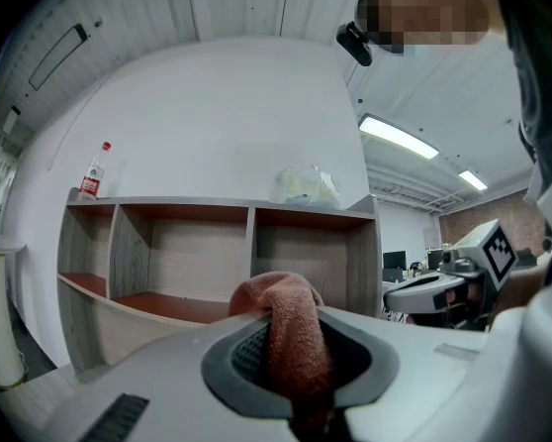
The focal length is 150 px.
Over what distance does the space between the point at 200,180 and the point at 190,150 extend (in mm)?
132

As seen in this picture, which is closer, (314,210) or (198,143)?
(314,210)

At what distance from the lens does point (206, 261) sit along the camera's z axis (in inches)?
14.21

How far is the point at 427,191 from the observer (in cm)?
269.5

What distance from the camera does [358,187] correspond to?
0.449 metres

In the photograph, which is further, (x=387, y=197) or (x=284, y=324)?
(x=387, y=197)

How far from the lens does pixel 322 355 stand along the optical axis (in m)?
0.066

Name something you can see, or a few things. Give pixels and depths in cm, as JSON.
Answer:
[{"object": "cloth", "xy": [293, 327], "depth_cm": 8.0}, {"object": "shelf", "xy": [212, 210], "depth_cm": 29.0}]

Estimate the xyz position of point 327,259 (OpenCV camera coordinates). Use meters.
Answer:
(0.140, 0.103, 0.380)

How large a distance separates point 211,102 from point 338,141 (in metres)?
0.526

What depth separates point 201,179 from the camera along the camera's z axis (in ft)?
1.377

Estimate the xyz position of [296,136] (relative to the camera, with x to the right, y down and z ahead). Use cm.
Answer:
(6.5, -29.3, 48.0)

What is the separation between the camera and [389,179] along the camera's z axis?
100.02 inches

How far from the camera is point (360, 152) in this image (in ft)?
1.610

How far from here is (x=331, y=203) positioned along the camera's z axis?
0.891ft

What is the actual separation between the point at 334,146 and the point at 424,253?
519.7cm

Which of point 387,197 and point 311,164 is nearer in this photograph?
point 311,164

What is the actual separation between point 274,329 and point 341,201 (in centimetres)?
42.3
